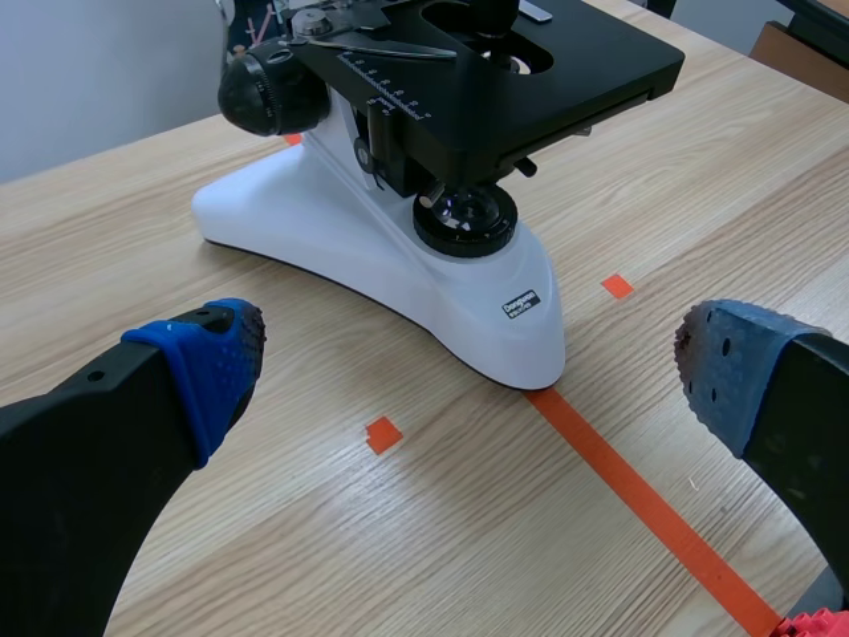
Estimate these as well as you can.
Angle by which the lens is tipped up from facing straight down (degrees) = 38 degrees
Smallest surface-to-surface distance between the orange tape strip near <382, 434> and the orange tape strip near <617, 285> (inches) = 7.8 inches
